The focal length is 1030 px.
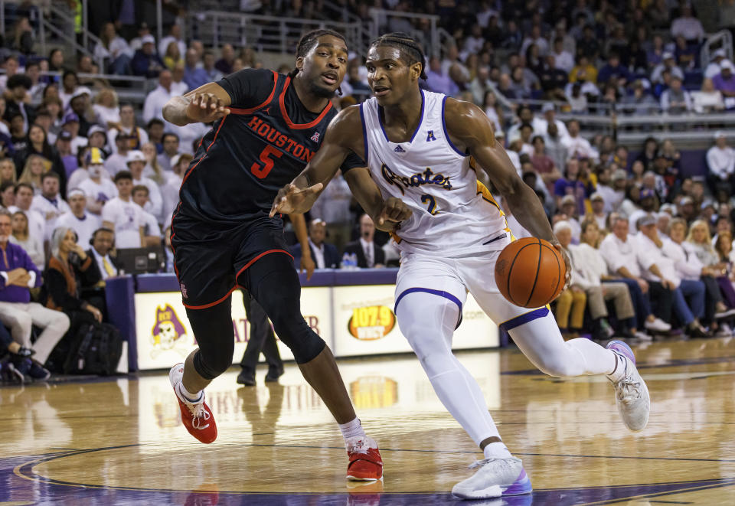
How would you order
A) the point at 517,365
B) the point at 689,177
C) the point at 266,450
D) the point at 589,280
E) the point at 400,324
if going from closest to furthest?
1. the point at 400,324
2. the point at 266,450
3. the point at 517,365
4. the point at 589,280
5. the point at 689,177

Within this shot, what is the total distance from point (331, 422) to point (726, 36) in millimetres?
19814

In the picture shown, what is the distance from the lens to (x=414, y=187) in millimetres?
4582

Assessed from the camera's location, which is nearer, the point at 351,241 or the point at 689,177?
the point at 351,241

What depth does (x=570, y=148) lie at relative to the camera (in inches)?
707

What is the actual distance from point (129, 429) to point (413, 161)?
9.37 ft

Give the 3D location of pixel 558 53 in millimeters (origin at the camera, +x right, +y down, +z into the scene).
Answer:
(4037, -4207, 21844)

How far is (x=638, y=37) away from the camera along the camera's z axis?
23312 millimetres

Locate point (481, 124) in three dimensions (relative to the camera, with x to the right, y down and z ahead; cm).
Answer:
(49, -55, 446)

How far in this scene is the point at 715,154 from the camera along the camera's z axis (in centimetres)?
2023

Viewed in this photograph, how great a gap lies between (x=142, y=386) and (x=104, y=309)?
181 cm

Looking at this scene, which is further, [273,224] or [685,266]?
[685,266]

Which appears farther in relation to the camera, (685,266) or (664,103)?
(664,103)

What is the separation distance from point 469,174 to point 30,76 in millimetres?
10578

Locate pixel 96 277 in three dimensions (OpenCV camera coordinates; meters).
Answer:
(-2.81, 0.25, 10.70)

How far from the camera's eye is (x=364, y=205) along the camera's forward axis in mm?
4801

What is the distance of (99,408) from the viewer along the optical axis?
760 centimetres

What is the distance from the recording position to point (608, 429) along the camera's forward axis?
18.5ft

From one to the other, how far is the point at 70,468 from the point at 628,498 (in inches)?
103

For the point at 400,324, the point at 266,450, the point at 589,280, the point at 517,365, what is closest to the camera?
the point at 400,324

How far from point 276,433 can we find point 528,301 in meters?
2.21

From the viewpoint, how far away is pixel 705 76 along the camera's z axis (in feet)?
72.4

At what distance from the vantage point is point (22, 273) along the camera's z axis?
10.2 metres
